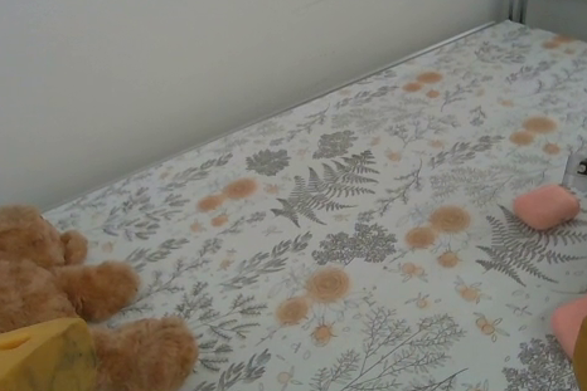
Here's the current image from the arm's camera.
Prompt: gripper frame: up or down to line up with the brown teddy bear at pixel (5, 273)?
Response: Down.

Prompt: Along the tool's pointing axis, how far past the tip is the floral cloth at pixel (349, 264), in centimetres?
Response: Roughly 32.3 cm.

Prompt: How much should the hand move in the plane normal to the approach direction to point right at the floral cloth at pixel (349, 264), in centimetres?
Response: Right by 2.0 cm, then down by 23.0 cm.

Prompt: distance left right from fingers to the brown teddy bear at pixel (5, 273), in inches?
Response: Left by 10.9 in.

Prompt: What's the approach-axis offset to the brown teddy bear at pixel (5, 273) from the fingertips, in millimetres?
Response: Roughly 265 mm.

